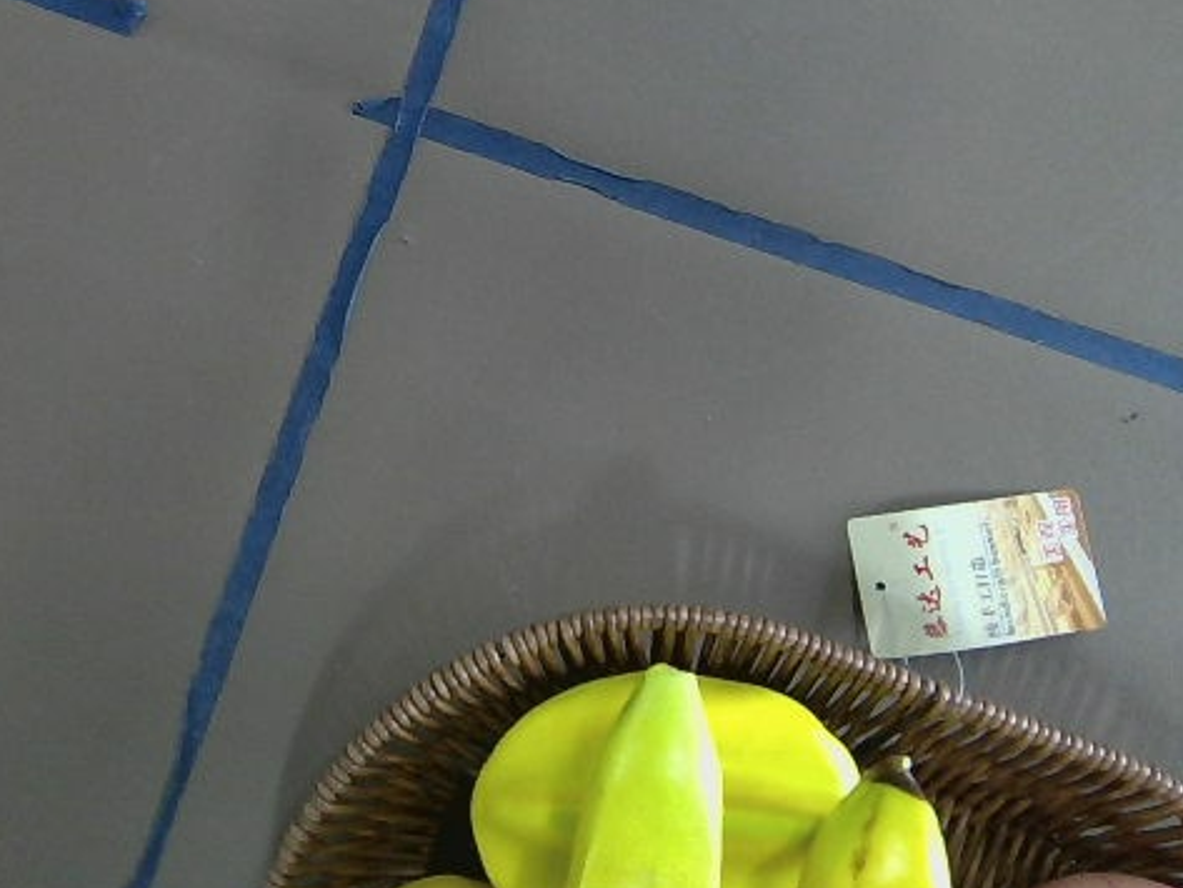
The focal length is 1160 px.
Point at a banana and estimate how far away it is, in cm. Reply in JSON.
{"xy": [649, 834], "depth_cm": 25.0}
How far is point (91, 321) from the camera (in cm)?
36.0
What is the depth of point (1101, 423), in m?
0.358
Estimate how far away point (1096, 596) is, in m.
0.352
